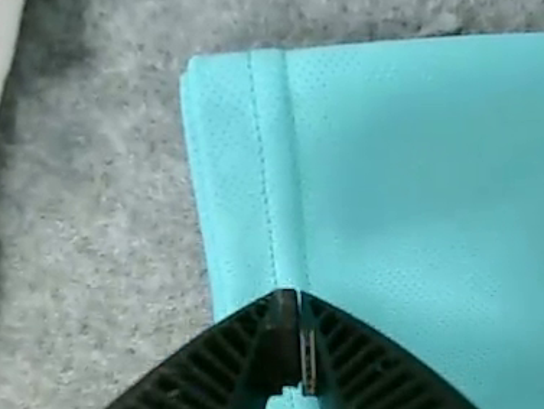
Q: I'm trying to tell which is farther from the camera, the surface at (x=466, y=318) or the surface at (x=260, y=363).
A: the surface at (x=466, y=318)
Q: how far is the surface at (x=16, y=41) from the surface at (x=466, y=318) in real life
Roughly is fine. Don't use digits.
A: five inches
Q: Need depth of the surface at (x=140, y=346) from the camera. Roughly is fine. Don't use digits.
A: seven inches
